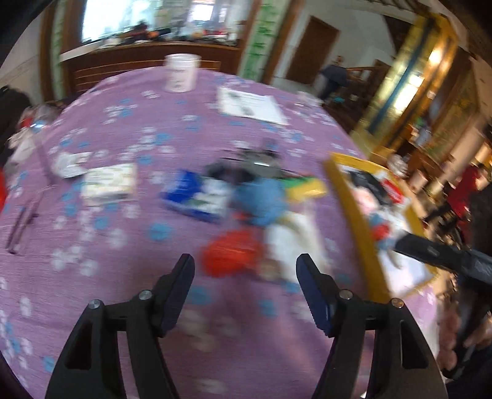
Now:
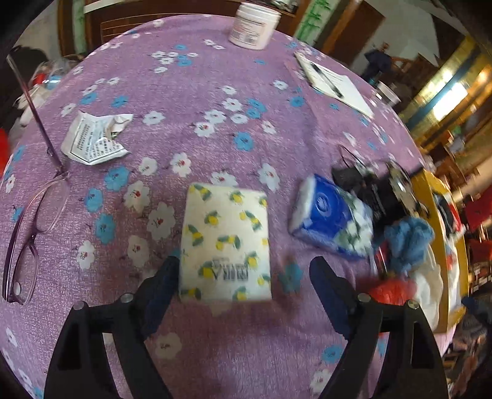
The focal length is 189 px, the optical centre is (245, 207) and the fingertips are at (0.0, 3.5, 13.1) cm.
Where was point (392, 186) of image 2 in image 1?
[246, 163]
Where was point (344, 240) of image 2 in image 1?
[191, 203]
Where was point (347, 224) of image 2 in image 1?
[195, 194]
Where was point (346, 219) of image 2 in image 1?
[195, 191]
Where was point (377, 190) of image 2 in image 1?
[242, 171]
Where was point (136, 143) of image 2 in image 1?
[90, 167]
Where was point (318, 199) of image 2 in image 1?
[182, 183]
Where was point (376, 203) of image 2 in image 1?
[240, 180]
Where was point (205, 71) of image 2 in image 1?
[138, 118]
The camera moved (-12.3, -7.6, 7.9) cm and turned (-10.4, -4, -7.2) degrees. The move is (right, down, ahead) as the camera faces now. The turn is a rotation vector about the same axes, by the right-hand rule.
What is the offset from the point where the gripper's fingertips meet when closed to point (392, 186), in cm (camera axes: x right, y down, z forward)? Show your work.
Match in image 1: (246, 163)
Lens distortion: too large to triangulate
Depth ≈ 14.4 cm
Right of the camera ≈ 14.5 cm
Down from the camera ≈ -2.1 cm
From the fingertips = (right, down, depth) − fingertips = (14.5, -2.1, 14.4) − (0.0, 3.5, 13.1) = (14.5, -5.6, 1.3) cm
Is that point where the fingertips would close? no
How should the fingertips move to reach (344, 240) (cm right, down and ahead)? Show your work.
Match in image 1: (191, 203)
Lens distortion: too large to triangulate
Depth ≈ 13.6 cm
Right of the camera ≈ 8.0 cm
Down from the camera ≈ 2.7 cm
From the fingertips = (right, down, depth) − fingertips = (8.0, 2.7, 13.6) − (0.0, 3.5, 13.1) = (8.0, -0.8, 0.5) cm
Is that point where the fingertips would close? no
